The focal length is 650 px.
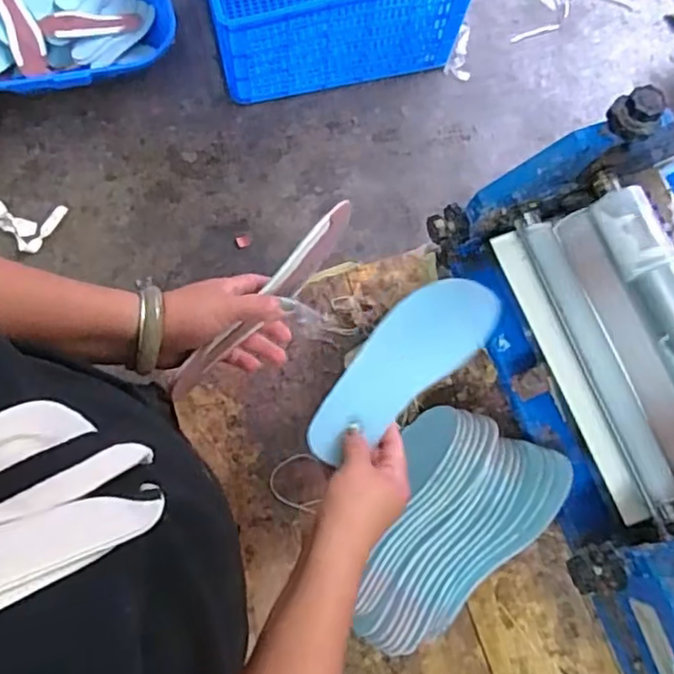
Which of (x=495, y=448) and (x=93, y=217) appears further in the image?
(x=93, y=217)

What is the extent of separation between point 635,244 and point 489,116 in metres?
1.162

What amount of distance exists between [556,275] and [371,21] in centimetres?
100.8

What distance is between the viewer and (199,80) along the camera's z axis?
61.71 inches

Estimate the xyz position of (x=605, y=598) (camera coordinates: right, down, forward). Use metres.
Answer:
(0.259, 0.251, 0.677)

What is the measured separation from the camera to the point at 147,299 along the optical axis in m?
0.491

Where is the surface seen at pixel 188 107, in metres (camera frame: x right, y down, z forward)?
(-0.375, -0.577, 1.554)

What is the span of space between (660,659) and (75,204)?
1.378 meters

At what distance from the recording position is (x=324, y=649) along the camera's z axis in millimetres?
430

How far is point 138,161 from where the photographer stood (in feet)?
4.959

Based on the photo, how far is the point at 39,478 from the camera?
8.63 inches

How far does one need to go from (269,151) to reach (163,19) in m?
0.413

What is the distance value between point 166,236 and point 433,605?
1.097 m

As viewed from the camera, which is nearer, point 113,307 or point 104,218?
point 113,307

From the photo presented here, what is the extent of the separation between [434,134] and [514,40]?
382 millimetres

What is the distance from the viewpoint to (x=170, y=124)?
154.2cm

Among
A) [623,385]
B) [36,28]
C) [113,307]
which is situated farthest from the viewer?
[36,28]

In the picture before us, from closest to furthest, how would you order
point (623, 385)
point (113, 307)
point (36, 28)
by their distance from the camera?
point (113, 307), point (623, 385), point (36, 28)

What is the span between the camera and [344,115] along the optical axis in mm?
1586

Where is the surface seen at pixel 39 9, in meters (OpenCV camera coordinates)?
(-0.701, -0.772, 1.413)

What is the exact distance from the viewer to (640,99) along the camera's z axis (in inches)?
20.81

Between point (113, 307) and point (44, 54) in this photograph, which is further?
point (44, 54)

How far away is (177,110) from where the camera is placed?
155.2 cm
